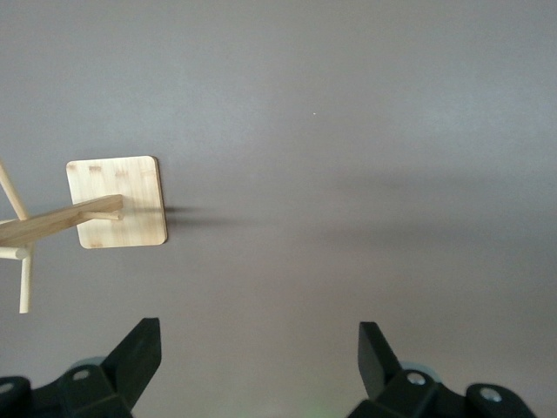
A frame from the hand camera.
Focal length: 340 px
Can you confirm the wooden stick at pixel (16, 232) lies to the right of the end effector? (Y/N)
N
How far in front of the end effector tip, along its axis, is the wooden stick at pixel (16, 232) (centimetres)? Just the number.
19.8
